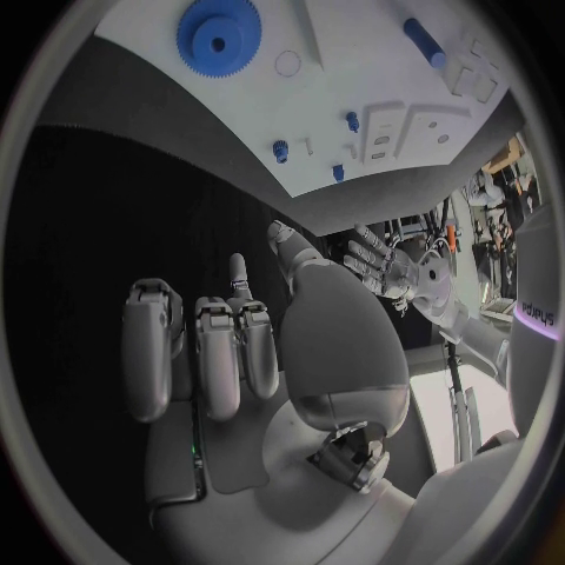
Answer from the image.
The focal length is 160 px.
### Is the surface at (x=323, y=124) set back farther from the camera than the surface at (x=250, y=188)?
No.

### From where this photo was taken, how far away is the surface at (x=203, y=164)?
19.6 cm.

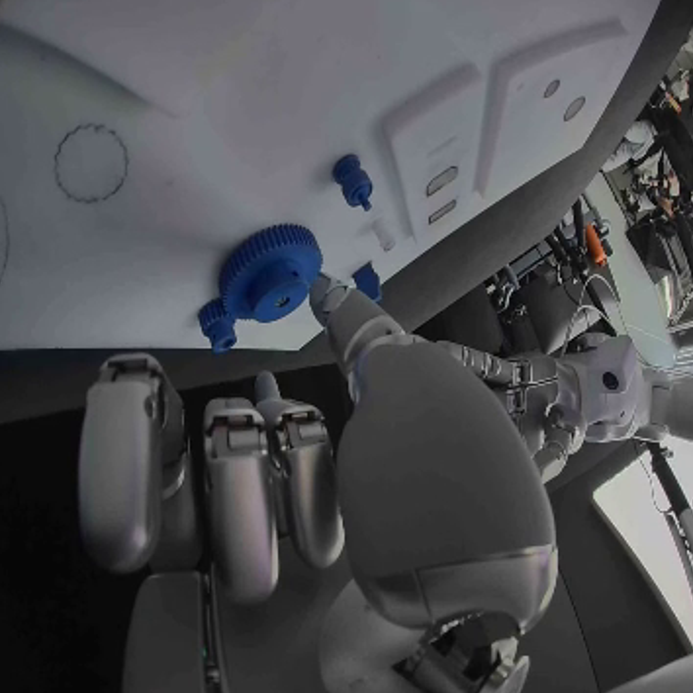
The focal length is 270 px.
### Is the surface at (x=331, y=145) set back farther from the camera than the surface at (x=560, y=298)?
No.

### From where this photo was taken, how far away is the surface at (x=194, y=331)?
15.5 cm.

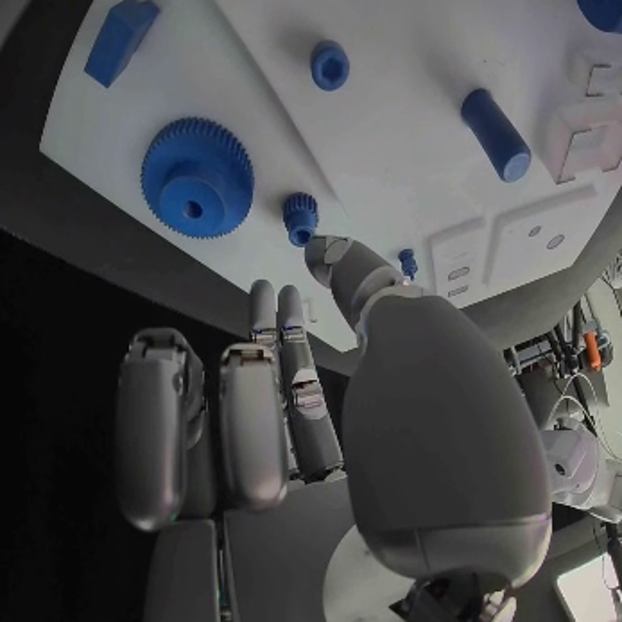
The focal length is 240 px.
### Is the surface at (x=269, y=212) set back farther from the camera than the surface at (x=373, y=135)?
Yes.

### From where this photo was taken, how far away is the surface at (x=427, y=149)?
10.5 cm.

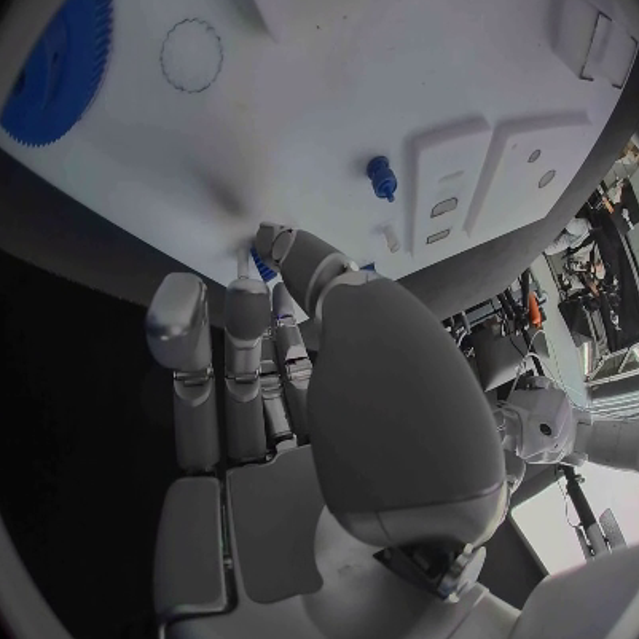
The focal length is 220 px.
### Is the surface at (x=395, y=82) set back farther from the camera than the surface at (x=450, y=308)?
No.

### From where this photo was taken, how far away is the surface at (x=325, y=102)?
7.4 cm.

